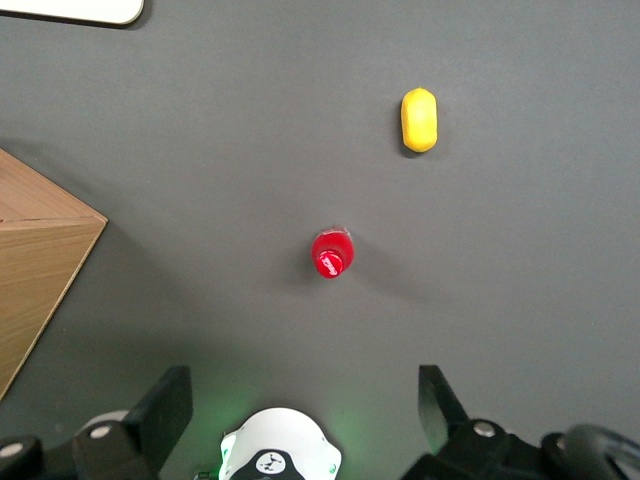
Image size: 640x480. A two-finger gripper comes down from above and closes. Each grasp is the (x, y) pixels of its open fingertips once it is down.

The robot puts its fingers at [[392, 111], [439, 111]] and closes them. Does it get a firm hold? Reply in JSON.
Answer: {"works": true}

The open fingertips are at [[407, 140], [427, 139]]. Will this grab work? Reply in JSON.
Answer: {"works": false, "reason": "too_narrow"}

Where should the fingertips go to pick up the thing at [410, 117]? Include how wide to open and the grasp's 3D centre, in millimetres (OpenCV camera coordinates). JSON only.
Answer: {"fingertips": [[393, 123], [438, 119]], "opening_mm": 62, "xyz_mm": [125, -163, 528]}

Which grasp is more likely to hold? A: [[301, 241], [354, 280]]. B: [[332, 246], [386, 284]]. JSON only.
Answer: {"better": "A", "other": "finger_hits_object"}

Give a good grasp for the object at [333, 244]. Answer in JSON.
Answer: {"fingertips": [[301, 239], [358, 277]]}

